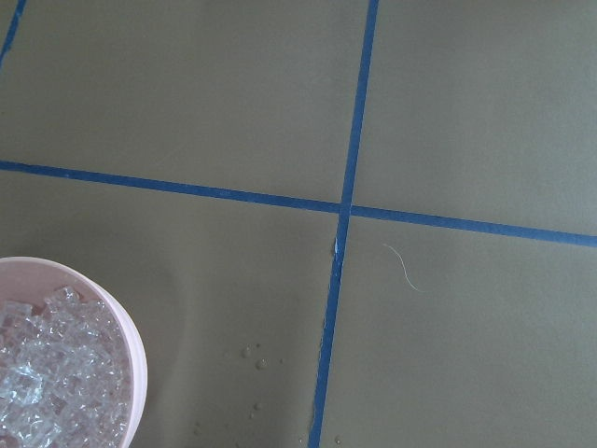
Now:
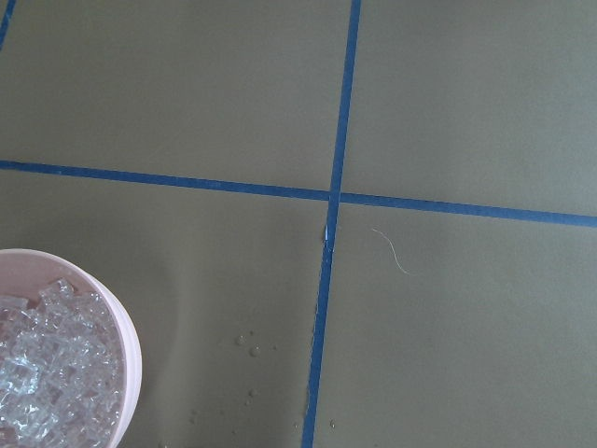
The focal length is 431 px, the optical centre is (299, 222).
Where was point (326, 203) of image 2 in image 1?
[337, 215]
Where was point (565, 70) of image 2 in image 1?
[582, 88]
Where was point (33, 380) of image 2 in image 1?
[37, 390]
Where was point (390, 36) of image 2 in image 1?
[405, 48]
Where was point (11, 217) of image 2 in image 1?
[17, 220]
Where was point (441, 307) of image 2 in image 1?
[450, 325]
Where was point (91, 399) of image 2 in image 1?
[95, 410]
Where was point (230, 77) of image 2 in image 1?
[242, 84]
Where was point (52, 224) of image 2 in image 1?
[58, 228]
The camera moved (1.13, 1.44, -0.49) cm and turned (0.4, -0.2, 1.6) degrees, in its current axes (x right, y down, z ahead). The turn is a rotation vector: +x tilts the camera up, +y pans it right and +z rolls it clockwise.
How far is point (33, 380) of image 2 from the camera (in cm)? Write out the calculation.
Match in image 1: (37, 390)
Lens distortion: small
Without the rotation = (37, 390) rotated by (-0.4, 0.2, -1.6) degrees = (43, 400)
Parallax in y = 400 - 380 = 20 px
Pixels from centre = 400 - 222 = 178 px
Depth = (focal length · move down - pixels from centre · move ahead) / parallax = (431 · 1.44 - 178 · (-0.49)) / 20 = (620.64 - (-87.22)) / 20 = 707.86 / 20 = 35.4 cm
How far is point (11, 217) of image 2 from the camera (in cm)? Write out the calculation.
Match in image 1: (17, 220)
Lens distortion: small
Without the rotation = (17, 220) rotated by (-0.4, 0.2, -1.6) degrees = (19, 231)
Parallax in y = 231 - 217 = 14 px
Pixels from centre = 231 - 222 = 9 px
Depth = (focal length · move down - pixels from centre · move ahead) / parallax = (431 · 1.44 - 9 · (-0.49)) / 14 = (620.64 - (-4.41)) / 14 = 625.05 / 14 = 44.6 cm
